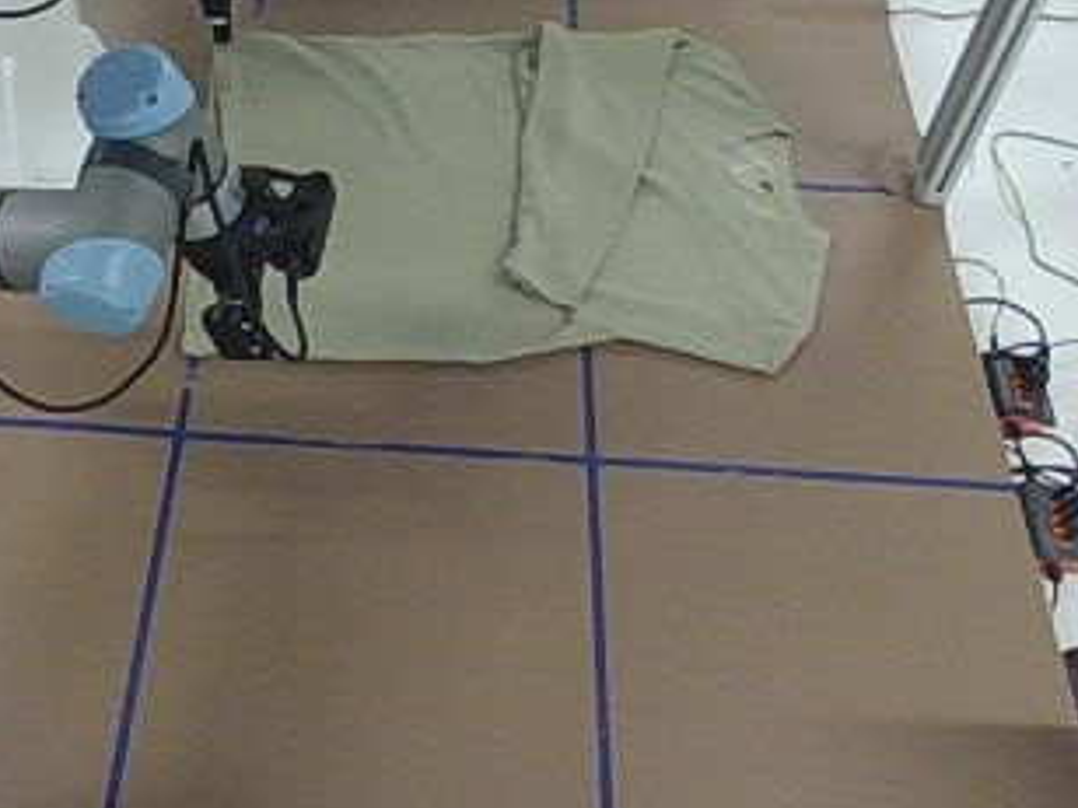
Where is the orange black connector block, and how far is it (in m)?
(1016, 376), 1.379 m
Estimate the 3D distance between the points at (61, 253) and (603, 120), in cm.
84.7
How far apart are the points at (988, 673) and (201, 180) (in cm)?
77.9
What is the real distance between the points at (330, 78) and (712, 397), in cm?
61.8
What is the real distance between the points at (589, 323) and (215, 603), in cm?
48.4
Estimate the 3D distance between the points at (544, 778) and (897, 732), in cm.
30.2
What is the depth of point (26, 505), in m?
1.203
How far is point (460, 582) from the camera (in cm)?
115.9
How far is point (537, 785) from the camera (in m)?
1.054
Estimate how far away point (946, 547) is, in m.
1.184
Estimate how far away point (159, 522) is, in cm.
119.6
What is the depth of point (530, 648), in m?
1.123
